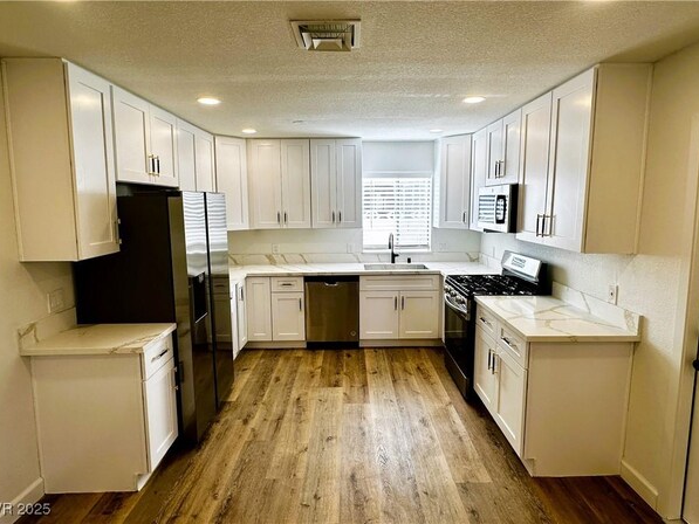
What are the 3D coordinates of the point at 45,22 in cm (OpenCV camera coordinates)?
(-122, -96, 164)

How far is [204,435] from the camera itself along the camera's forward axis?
290 centimetres

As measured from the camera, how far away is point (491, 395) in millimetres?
2910

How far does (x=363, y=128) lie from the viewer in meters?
3.95

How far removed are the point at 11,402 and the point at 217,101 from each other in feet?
7.11

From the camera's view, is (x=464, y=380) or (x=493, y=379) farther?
(x=464, y=380)

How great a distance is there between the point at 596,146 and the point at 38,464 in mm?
3539

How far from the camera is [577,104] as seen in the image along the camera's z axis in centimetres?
231

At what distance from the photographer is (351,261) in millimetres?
5082

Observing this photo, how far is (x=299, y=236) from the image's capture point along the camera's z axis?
5028 mm

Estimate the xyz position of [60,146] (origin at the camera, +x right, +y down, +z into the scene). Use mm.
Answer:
(-1467, -585, 2084)

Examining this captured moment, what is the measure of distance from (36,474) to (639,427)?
3.35 meters

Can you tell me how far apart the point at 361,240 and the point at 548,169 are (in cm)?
271

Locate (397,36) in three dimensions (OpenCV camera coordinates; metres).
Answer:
(0.21, -0.99, 1.79)

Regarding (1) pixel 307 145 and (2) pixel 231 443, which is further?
(1) pixel 307 145

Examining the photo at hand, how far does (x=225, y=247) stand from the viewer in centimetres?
338

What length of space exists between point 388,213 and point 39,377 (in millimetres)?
3787

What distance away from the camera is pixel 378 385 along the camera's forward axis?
3667 millimetres

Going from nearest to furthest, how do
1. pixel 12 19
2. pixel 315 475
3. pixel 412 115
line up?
1. pixel 12 19
2. pixel 315 475
3. pixel 412 115

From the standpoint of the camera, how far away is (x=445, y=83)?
2.48 metres

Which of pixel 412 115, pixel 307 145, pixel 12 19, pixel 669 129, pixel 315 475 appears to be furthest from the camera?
pixel 307 145

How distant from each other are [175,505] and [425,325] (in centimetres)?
295

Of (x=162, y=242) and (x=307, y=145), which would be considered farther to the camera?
(x=307, y=145)
